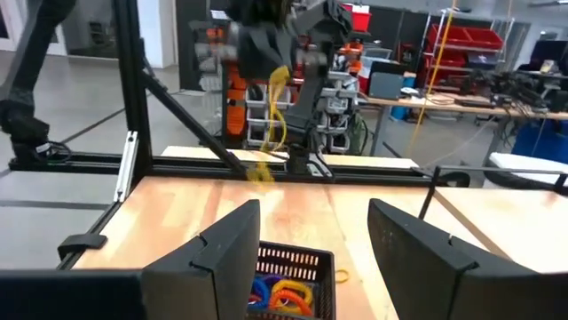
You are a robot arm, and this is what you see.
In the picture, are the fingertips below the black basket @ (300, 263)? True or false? false
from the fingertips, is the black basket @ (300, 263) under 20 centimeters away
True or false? false
